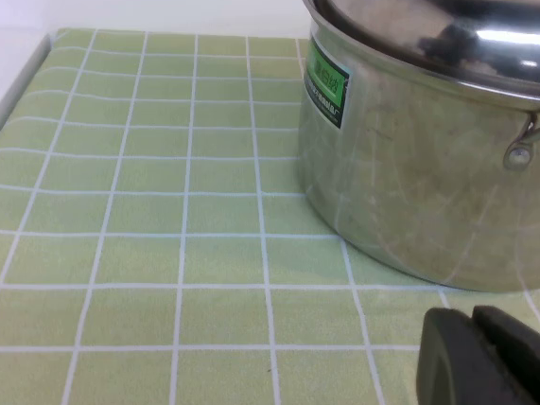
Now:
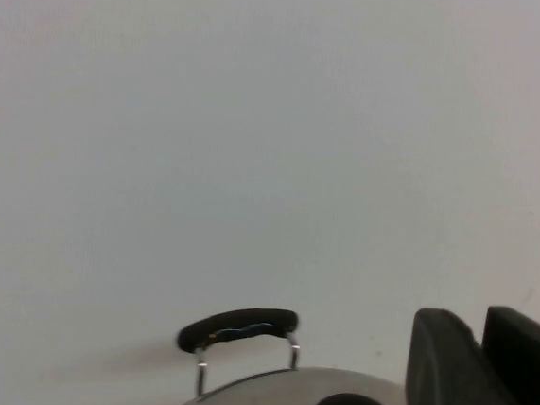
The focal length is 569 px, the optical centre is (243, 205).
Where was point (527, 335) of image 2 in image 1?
on the gripper
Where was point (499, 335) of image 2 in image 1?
on the gripper
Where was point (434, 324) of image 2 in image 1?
on the gripper
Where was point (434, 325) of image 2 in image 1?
on the gripper
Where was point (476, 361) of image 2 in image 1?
on the gripper
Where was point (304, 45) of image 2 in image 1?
out of view
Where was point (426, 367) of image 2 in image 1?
on the gripper
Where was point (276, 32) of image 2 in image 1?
out of view
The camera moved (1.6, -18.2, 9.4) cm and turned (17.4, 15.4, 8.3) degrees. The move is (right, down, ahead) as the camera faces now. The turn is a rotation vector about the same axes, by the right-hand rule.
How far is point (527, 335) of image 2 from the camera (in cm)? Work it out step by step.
Match in image 1: it moves with the camera, so can't triangulate
Depth ≈ 9.7 cm
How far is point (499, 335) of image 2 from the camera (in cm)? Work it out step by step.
Match in image 1: it moves with the camera, so can't triangulate
Depth ≈ 10.3 cm
